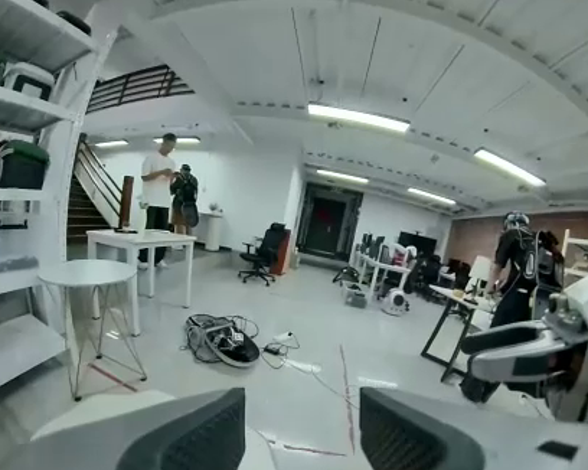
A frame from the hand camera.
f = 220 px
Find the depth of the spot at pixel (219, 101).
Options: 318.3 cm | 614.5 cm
318.3 cm
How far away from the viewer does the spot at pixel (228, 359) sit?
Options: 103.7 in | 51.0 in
51.0 in
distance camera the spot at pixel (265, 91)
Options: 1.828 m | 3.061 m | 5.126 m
3.061 m
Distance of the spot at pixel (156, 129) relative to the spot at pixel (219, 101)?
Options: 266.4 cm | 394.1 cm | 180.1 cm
266.4 cm
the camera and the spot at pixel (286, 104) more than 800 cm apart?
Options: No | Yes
No
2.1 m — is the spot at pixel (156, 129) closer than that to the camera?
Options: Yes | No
No
